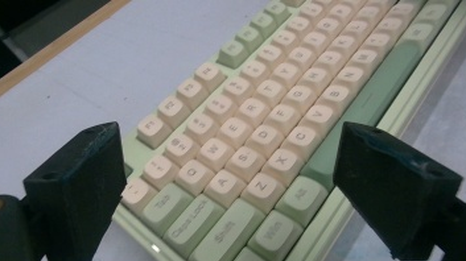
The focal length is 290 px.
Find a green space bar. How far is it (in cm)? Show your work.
Location: (371, 102)
Opposite edges: (352, 104), (377, 121)
Size in the image = sqrt((377 - 352)^2 + (121 - 104)^2) = 30 px
Physical size ≈ 1.7 cm
Depth = focal length * physical size / size in the image = 290 * 1.7 / 30 = 16.4 cm
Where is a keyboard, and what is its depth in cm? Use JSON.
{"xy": [235, 211], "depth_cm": 14.4}
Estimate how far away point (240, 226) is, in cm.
13.8
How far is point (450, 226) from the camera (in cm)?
6.8
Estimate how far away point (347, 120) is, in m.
0.161
